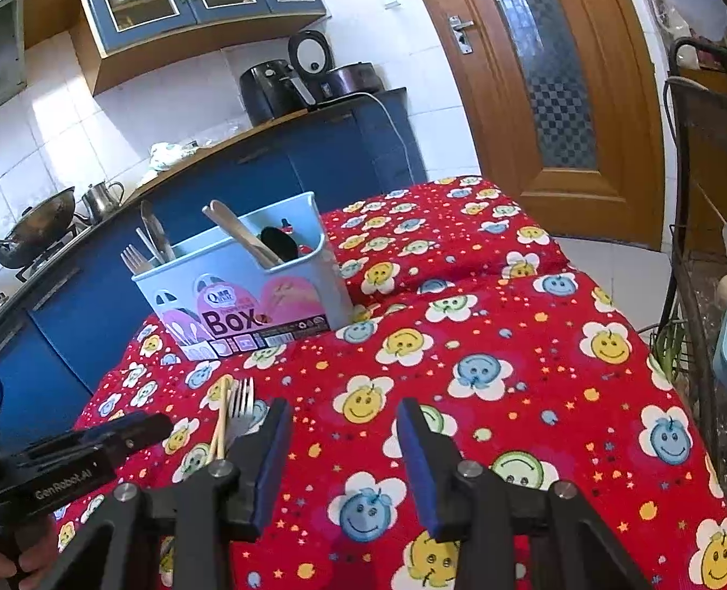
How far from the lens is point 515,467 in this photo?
129 millimetres

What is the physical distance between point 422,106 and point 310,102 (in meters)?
0.559

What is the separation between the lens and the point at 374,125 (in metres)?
1.246

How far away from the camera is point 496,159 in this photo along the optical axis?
1287 millimetres

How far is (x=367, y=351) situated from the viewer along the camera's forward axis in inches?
9.32

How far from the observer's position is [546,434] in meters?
0.137

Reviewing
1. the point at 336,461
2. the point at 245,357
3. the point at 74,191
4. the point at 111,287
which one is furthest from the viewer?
the point at 74,191

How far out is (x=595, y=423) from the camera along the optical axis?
5.07 inches

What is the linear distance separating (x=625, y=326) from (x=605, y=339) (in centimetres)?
2.2

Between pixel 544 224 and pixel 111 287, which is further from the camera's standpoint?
pixel 544 224

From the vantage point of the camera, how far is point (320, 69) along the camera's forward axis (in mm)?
1358

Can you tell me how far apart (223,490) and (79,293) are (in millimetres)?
775

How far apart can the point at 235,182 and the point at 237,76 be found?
0.863 metres

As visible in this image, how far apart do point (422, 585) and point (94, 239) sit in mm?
828

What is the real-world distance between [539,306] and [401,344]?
4.18 inches

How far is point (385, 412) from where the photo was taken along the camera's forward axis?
18.5 centimetres

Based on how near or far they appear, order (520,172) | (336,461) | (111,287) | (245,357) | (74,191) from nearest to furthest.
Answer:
1. (336,461)
2. (245,357)
3. (111,287)
4. (74,191)
5. (520,172)

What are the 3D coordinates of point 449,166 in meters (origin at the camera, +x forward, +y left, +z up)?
(1.477, -0.419, 0.623)

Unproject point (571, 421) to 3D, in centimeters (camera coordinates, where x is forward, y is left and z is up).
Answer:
(13.6, -10.8, -6.2)

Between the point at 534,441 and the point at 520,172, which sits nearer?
the point at 534,441

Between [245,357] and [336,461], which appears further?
[245,357]

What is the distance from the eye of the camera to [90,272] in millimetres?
563

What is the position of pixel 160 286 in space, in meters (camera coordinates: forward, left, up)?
(0.266, 0.187, 0.012)
